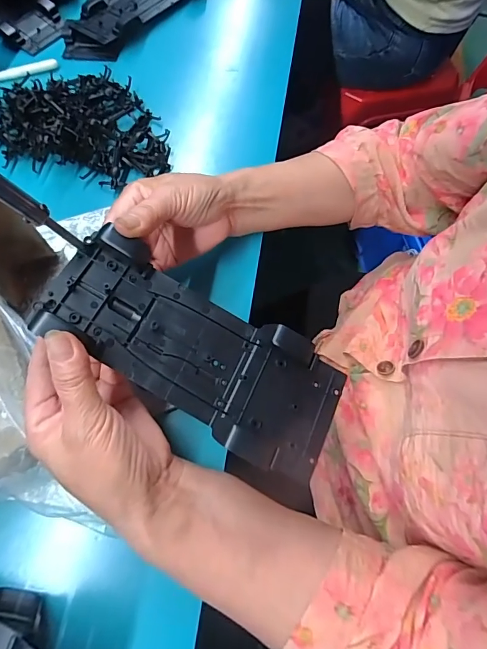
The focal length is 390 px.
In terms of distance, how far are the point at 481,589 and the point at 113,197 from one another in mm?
393

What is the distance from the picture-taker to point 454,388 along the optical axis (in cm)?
26.8

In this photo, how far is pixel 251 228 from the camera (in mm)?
338

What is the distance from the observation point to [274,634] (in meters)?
0.263

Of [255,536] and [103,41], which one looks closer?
[255,536]

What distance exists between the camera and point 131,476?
0.771 feet

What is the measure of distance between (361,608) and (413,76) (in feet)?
2.801

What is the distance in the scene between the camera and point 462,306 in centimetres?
28.0

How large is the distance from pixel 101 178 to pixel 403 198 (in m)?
0.297

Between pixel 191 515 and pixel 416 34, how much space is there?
2.749 feet

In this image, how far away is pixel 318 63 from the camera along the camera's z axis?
86.9 centimetres

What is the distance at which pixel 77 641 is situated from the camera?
0.930 ft

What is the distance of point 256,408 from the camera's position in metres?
0.261

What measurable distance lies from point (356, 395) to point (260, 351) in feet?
0.492

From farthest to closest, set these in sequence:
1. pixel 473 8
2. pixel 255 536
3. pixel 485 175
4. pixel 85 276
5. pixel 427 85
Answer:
pixel 427 85
pixel 473 8
pixel 485 175
pixel 255 536
pixel 85 276

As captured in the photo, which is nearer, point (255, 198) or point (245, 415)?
point (245, 415)

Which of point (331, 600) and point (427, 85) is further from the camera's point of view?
point (427, 85)

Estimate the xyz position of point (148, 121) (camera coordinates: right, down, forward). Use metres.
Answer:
(-0.108, -0.230, 0.396)

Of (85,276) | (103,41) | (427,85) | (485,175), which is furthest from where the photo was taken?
(427,85)

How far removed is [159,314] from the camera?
0.258m

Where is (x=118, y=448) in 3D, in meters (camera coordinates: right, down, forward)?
(-0.071, 0.064, 0.230)

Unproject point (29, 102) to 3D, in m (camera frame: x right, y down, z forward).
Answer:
(-0.219, -0.227, 0.345)

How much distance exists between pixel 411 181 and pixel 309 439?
24.1 centimetres
